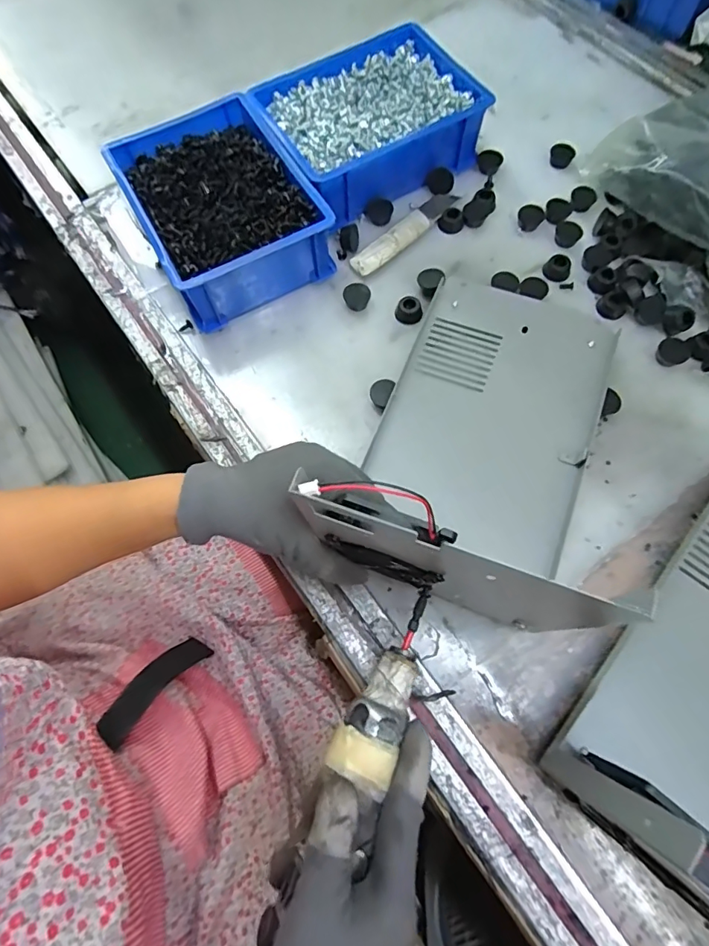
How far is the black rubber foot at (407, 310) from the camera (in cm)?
43.5
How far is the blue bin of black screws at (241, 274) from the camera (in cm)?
45.4
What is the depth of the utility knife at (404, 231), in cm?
46.9
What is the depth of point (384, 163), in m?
0.454
